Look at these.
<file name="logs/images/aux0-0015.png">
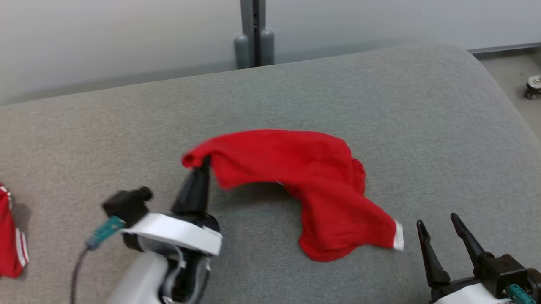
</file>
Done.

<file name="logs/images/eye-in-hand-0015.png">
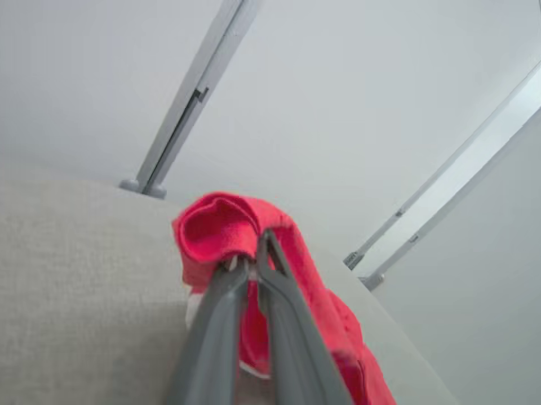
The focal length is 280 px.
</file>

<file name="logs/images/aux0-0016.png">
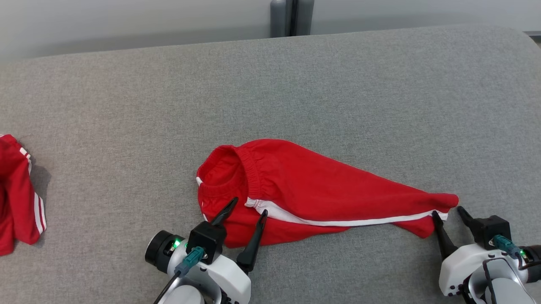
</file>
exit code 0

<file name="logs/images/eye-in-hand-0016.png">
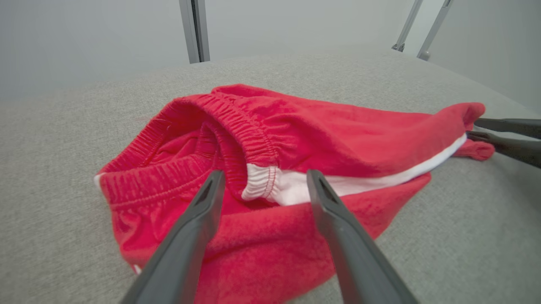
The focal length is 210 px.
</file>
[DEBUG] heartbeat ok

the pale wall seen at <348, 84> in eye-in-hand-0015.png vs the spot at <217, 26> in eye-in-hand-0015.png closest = the spot at <217, 26> in eye-in-hand-0015.png
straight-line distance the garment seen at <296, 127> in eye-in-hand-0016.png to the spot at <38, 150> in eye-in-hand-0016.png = 0.20 meters
